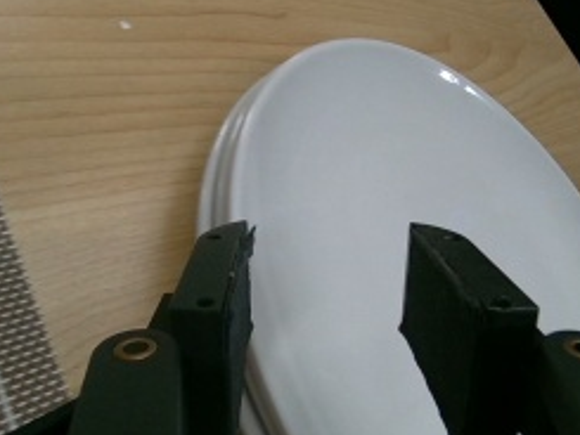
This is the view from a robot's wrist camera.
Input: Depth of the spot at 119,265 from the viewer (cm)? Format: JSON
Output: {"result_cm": 13.5}
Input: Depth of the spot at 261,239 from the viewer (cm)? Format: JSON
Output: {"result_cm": 14.5}
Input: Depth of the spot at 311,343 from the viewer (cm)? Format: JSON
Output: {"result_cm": 14.1}
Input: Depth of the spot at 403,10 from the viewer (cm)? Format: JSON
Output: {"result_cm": 30.1}
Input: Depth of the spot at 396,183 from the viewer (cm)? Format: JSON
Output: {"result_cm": 20.2}
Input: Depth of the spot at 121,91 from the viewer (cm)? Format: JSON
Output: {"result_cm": 16.2}
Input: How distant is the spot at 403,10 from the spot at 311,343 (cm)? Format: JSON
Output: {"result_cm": 23.1}
